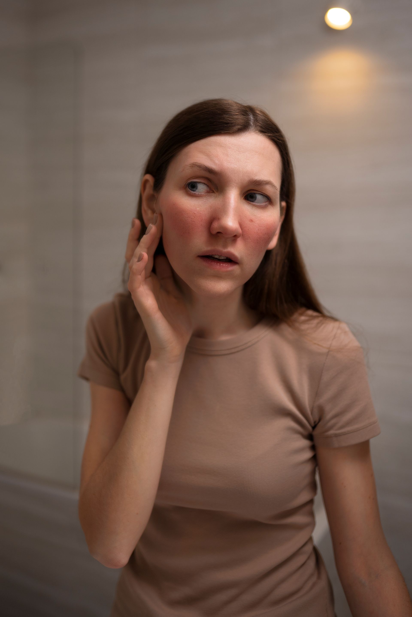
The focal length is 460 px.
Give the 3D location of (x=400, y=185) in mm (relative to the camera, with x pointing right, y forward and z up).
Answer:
(525, 1232, 331)

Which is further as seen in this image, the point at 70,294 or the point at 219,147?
the point at 70,294

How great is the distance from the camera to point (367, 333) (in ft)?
4.31

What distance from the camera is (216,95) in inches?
60.8

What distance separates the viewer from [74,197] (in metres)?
1.61

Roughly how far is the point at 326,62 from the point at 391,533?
1.34 metres

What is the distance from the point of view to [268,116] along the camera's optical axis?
2.46ft

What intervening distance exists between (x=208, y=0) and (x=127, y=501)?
155cm

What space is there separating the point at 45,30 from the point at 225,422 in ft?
5.09

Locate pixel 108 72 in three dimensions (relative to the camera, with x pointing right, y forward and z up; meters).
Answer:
(-0.37, 1.71, 0.89)

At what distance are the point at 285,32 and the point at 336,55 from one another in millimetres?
197

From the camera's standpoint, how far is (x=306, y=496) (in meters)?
0.77

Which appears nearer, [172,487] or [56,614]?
[172,487]

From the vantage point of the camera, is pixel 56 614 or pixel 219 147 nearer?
pixel 219 147

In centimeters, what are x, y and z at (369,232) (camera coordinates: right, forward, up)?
(46, 129, 22)

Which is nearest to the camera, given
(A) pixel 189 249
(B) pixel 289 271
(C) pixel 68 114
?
(A) pixel 189 249

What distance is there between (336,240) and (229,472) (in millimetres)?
864

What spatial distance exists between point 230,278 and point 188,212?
0.38 feet

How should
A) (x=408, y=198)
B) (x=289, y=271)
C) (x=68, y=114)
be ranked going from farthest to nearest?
(x=68, y=114) → (x=408, y=198) → (x=289, y=271)

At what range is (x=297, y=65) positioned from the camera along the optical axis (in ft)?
4.50

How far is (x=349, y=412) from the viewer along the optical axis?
719 mm

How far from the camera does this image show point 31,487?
1.34 m

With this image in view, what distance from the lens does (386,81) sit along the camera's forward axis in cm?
122
